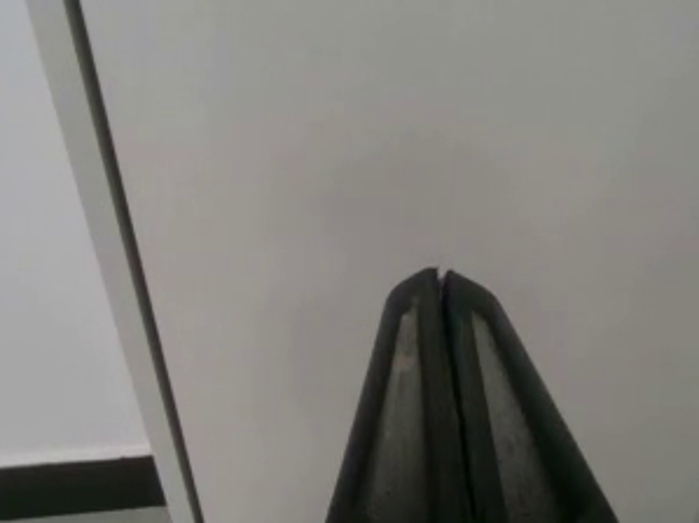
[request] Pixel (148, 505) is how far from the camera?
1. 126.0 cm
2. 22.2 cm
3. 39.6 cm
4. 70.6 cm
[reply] 4
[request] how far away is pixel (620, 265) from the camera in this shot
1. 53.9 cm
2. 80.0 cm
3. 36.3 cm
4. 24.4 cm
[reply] 4
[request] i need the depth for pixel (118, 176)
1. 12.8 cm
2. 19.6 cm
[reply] 2
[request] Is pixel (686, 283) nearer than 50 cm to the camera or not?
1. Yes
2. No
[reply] 1
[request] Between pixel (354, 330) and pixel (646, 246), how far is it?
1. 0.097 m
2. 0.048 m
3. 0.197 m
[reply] 1
